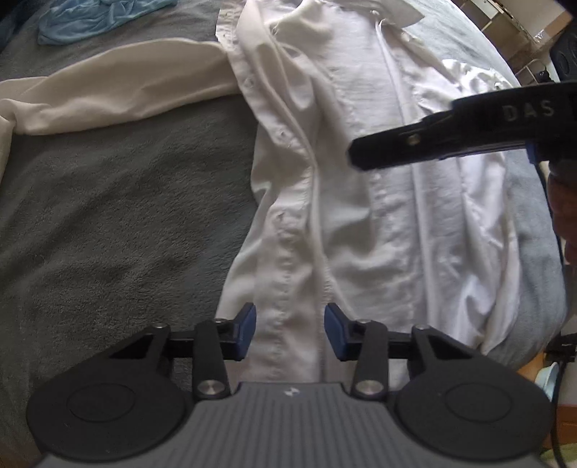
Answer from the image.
1. How far does the camera sit from the white button-up shirt at (360, 187)? Write "can't see it" for anything that's not in the picture.
About 214 mm from the camera.
